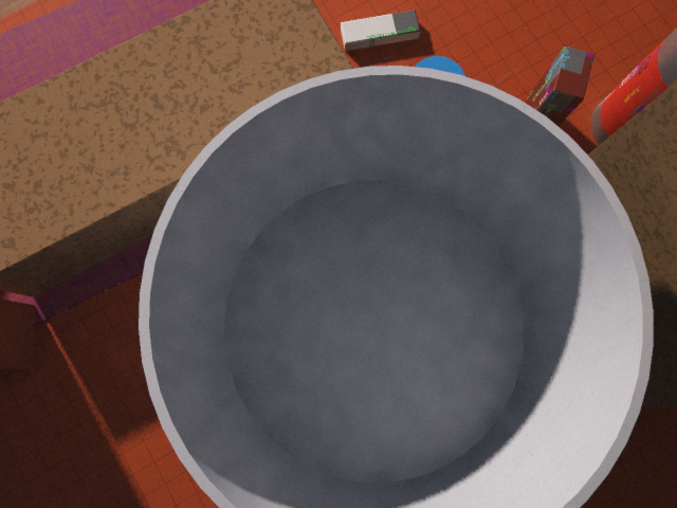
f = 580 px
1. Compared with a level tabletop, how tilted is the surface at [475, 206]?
87°
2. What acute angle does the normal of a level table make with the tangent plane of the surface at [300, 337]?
90°
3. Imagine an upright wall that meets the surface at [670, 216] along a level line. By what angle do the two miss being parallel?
0°
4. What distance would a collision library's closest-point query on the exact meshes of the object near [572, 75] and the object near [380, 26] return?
0.087 meters
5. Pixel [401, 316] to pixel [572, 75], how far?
0.173 meters
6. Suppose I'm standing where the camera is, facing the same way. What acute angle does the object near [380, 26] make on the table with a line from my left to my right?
11°
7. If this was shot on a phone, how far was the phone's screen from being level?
11°
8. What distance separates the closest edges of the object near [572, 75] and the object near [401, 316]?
0.061 meters
